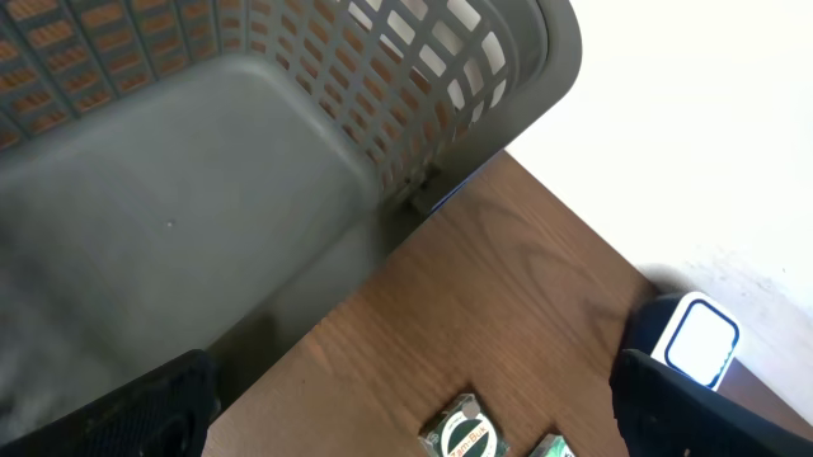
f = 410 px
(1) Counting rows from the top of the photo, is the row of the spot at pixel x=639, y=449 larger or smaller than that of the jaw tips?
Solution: larger
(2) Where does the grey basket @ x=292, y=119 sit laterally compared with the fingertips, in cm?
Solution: left: 11.8
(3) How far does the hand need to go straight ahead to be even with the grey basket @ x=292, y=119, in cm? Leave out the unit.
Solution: 35.0
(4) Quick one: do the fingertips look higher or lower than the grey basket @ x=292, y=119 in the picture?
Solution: lower
